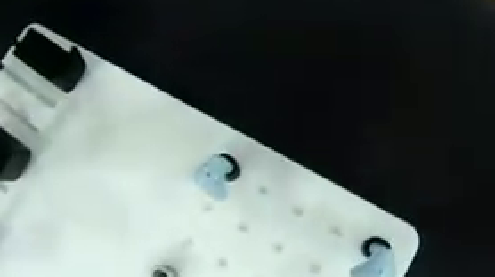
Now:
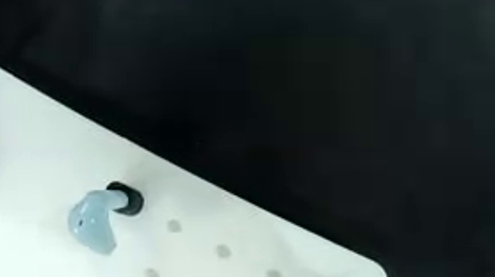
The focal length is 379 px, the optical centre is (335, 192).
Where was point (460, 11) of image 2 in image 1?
[479, 43]
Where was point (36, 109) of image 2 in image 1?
[145, 96]
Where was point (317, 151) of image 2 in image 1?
[371, 143]
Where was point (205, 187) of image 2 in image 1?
[289, 163]
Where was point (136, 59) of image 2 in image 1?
[231, 66]
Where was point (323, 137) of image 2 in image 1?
[375, 133]
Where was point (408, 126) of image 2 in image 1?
[437, 129]
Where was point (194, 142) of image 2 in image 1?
[280, 131]
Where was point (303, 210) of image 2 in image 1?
[359, 185]
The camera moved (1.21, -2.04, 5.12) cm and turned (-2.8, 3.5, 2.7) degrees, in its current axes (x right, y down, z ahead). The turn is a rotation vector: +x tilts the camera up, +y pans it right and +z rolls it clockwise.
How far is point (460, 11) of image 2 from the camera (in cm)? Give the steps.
In image 1: (479, 43)
Lens distortion: too large to triangulate
Estimated depth ≈ 16.8 cm
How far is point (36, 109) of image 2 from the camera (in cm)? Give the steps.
In image 1: (145, 96)
Lens distortion: too large to triangulate
Estimated depth ≈ 12.3 cm
